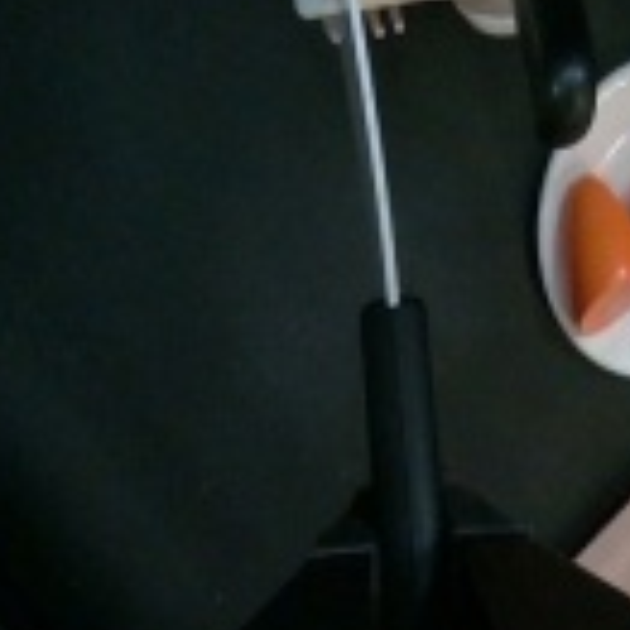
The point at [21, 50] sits 12 inches from the camera.
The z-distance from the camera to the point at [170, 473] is 14 inches.
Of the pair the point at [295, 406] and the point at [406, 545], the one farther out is the point at [295, 406].
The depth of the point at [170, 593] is 14 inches.
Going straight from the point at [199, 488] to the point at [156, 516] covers 1 inch.
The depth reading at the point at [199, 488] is 14 inches.
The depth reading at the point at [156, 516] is 14 inches.
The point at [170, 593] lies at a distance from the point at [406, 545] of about 11 inches.
